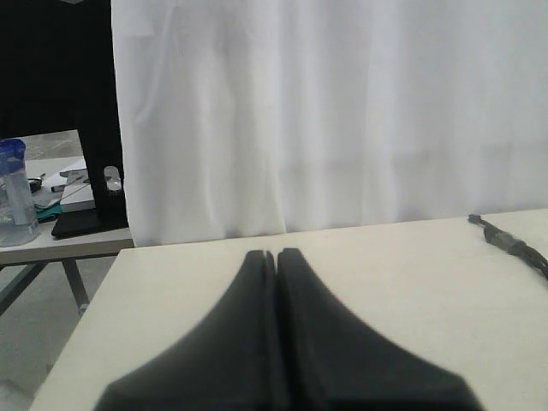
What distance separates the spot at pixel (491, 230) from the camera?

Approximately 64.8 centimeters.

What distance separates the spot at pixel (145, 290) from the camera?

Approximately 57.6 centimeters.

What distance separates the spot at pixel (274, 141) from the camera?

Approximately 65.9 centimeters.

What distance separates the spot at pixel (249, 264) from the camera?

Approximately 10.3 centimeters.

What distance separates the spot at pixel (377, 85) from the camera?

Approximately 65.3 centimeters.

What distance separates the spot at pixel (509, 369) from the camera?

Approximately 40.1 centimeters.

